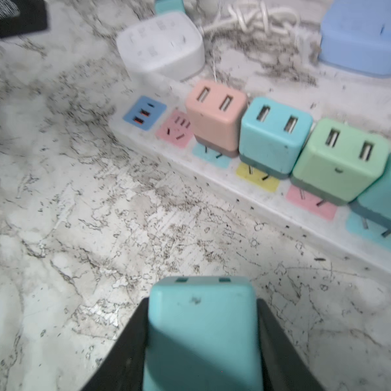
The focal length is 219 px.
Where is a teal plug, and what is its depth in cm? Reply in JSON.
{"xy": [200, 338], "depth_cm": 7.4}
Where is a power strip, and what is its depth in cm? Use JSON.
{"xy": [275, 216], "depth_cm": 16.7}
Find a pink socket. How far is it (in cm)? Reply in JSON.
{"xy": [175, 129], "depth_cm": 21.3}
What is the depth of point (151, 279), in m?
0.18
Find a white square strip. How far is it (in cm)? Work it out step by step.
Pixel: (161, 43)
Edge pixels: (125, 66), (200, 34)
Size in the image = √((200 − 125)² + (66 − 34)²) = 82 px
True size ≈ 10.2 cm
Distance from the camera = focal length × true size / size in the image = 219 × 10.2 / 82 = 27.2 cm
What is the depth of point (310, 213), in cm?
15.9
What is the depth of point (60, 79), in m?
0.33
